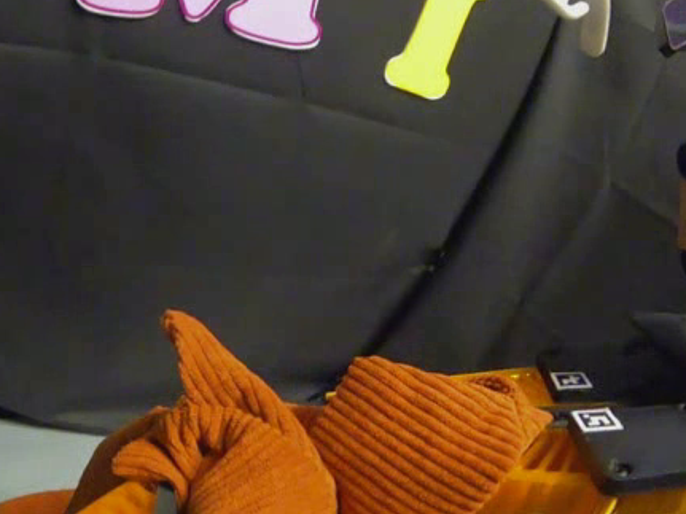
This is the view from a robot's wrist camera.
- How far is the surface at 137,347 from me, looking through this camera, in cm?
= 93.7
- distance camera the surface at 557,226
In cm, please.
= 94.3
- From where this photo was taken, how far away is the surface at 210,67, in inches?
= 24.7
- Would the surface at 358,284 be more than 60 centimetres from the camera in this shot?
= yep
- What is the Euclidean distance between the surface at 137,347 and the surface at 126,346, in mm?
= 25
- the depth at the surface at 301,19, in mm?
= 640
